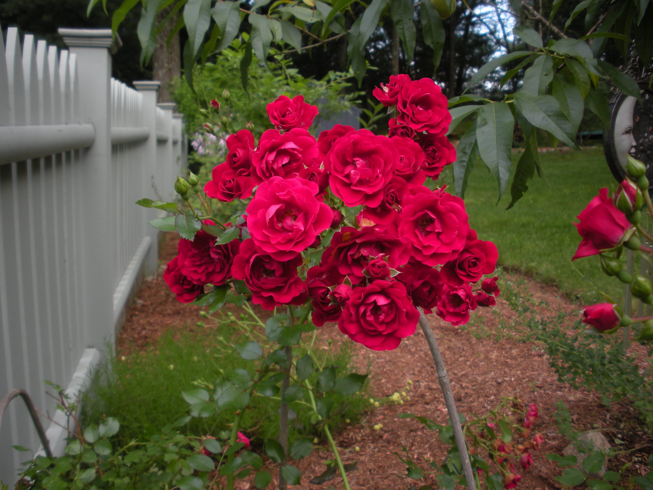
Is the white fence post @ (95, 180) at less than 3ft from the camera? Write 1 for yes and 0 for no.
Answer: 0
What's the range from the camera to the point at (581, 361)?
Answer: I'd say 4.9ft.
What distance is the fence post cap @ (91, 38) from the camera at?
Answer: It's 5.8ft away.
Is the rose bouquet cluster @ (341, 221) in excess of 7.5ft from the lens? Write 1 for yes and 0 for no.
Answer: 0
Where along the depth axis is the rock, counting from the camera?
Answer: Estimated at 4.8ft.
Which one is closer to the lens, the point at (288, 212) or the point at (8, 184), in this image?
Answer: The point at (288, 212), by the look of it.
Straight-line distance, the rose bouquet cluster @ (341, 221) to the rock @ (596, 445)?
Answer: Straight line: 3.1ft.
